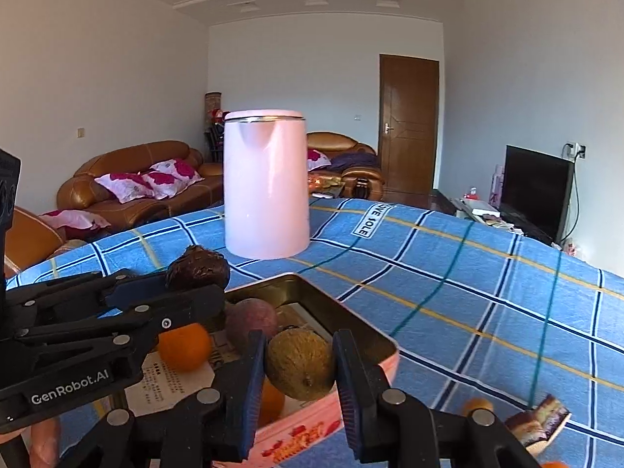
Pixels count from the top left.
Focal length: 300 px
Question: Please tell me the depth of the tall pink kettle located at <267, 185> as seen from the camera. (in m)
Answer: Around 0.406 m.

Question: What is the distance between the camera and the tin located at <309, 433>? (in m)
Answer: 0.167 m, roughly.

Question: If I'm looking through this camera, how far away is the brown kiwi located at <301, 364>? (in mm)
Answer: I'd say 103 mm.

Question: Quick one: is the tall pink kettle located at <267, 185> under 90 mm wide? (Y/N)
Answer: N

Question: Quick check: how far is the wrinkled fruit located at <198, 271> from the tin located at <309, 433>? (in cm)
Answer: 11.9 cm or so.

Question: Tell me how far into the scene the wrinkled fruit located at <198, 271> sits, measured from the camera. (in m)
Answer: 0.153 m.

